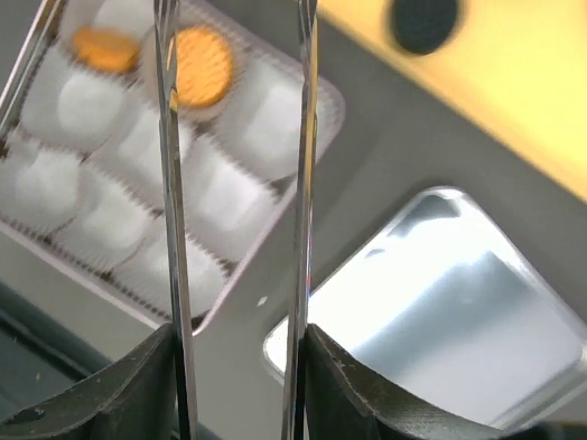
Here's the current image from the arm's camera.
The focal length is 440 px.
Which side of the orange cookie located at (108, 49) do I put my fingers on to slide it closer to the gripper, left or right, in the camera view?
Left.
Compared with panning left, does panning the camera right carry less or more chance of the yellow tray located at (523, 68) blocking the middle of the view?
More.
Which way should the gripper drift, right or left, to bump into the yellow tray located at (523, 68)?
Right.
